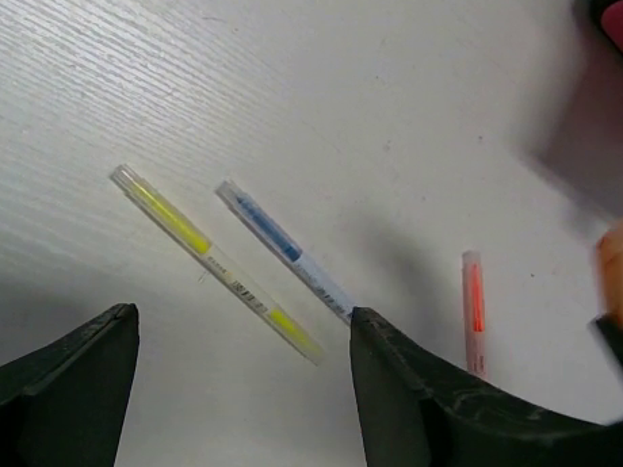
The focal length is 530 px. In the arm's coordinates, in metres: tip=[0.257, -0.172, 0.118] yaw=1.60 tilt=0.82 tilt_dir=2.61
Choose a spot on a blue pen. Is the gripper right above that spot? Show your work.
Blue pen: at (241, 205)
Where the gripper would land: (136, 252)
Gap right in the picture ≈ 0.052 m
Gap up in the picture ≈ 0.019 m
Picture right, in the arm's axes = (cos(yaw), sin(yaw)) = (cos(1.60), sin(1.60)) = (-0.029, 1.000)
Picture up, in the arm's axes = (-sin(yaw), cos(yaw)) = (-1.000, -0.029)
Move = gap right × picture right + gap up × picture up = 0.052 × (-0.029, 1.000) + 0.019 × (-1.000, -0.029) = (-0.021, 0.051) m
Goal = tip + move = (0.257, -0.172) + (-0.021, 0.051) = (0.236, -0.121) m
Distance to move = √((-0.021)² + 0.051²) = 0.055 m
Lined up (within 0.02 m)? 0.055 ≥ 0.02, so no
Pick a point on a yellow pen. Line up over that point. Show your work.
Yellow pen: at (137, 188)
Where the gripper would land: (136, 252)
Gap right in the picture ≈ 0.002 m
Gap up in the picture ≈ 0.028 m
Picture right, in the arm's axes = (cos(yaw), sin(yaw)) = (cos(1.60), sin(1.60)) = (-0.029, 1.000)
Picture up, in the arm's axes = (-sin(yaw), cos(yaw)) = (-1.000, -0.029)
Move = gap right × picture right + gap up × picture up = 0.002 × (-0.029, 1.000) + 0.028 × (-1.000, -0.029) = (-0.028, 0.001) m
Goal = tip + move = (0.257, -0.172) + (-0.028, 0.001) = (0.229, -0.171) m
Distance to move = √((-0.028)² + 0.001²) = 0.028 m
Lined up already (within 0.02 m)? 0.028 ≥ 0.02, so no
